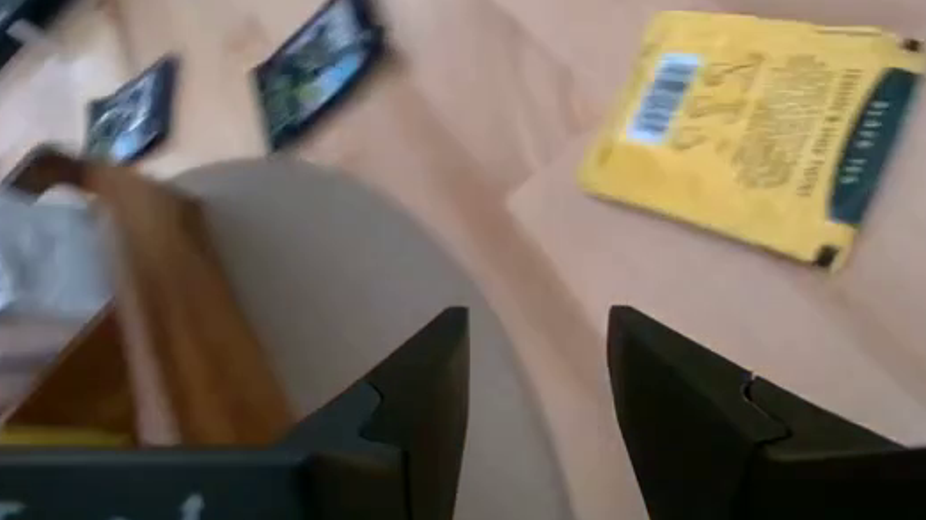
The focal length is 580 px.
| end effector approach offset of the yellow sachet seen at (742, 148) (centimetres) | 6 |
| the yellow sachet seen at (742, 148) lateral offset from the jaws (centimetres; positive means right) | 6 |
